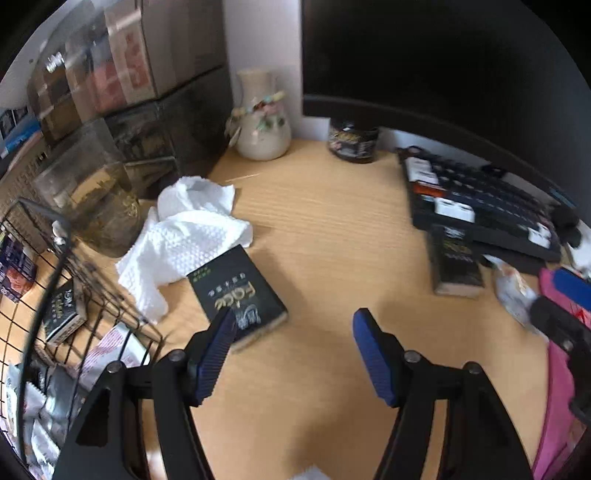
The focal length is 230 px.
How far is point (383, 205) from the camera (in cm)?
21.4
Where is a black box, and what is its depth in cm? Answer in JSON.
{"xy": [236, 294], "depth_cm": 14.1}
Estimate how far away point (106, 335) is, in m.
0.132
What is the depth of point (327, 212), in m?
0.208
